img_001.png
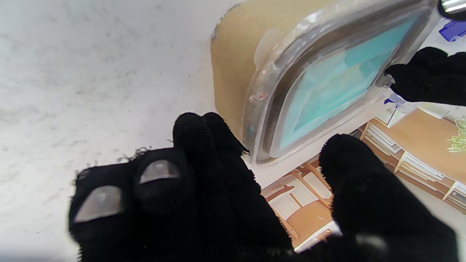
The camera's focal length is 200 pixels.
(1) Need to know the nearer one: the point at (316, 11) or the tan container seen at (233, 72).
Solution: the point at (316, 11)
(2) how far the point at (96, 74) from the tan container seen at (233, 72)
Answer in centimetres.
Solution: 8 centimetres
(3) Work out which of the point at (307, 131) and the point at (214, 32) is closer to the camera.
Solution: the point at (214, 32)
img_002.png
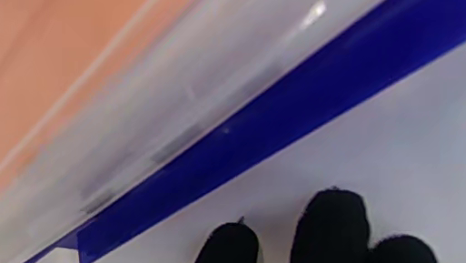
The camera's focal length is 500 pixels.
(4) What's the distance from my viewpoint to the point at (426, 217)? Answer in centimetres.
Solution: 14 centimetres
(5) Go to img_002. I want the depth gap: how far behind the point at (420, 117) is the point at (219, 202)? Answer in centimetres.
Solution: 3 centimetres
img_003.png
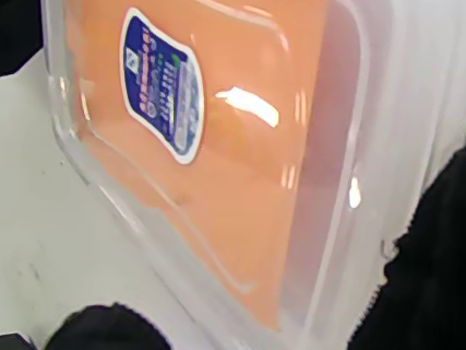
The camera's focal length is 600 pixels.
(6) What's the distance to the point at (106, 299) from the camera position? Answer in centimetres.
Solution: 34 centimetres
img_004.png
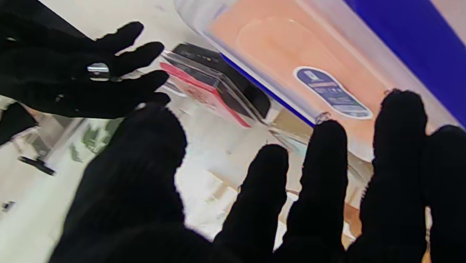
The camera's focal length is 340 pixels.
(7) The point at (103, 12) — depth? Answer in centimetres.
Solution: 58 centimetres
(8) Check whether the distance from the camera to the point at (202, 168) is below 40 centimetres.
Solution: no
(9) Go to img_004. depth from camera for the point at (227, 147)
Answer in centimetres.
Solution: 84 centimetres
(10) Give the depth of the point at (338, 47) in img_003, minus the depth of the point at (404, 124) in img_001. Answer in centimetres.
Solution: -48 centimetres
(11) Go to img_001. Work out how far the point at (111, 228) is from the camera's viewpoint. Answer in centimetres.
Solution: 7 centimetres
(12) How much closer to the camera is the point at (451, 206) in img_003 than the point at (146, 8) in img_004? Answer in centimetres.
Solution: 37 centimetres
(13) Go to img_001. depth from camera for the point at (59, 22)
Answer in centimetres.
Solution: 9 centimetres
